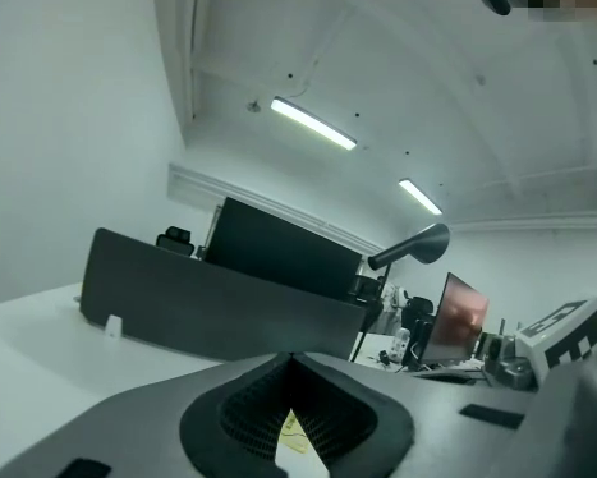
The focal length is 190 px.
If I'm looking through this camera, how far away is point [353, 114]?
2.67 m, roughly.
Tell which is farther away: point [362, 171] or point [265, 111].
Farther: point [362, 171]
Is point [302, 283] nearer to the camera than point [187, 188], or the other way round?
Point [302, 283].
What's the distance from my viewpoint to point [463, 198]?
Approximately 3.40 m.
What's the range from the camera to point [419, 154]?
Somewhere near 2.92 m.
